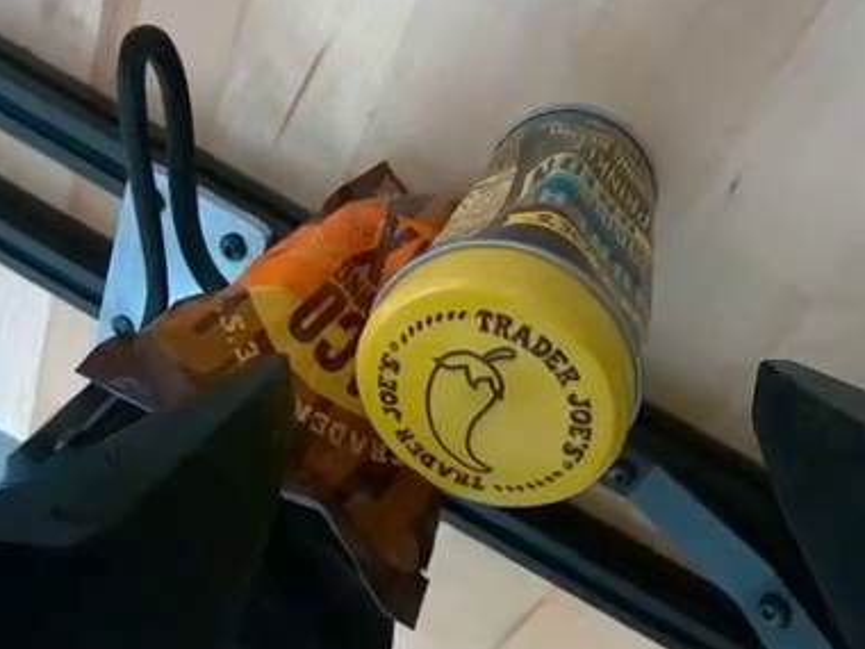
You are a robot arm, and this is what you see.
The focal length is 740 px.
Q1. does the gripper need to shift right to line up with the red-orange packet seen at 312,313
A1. no

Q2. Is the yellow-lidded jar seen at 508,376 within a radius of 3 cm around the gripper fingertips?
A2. yes

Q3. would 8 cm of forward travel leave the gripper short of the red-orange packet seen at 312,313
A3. no

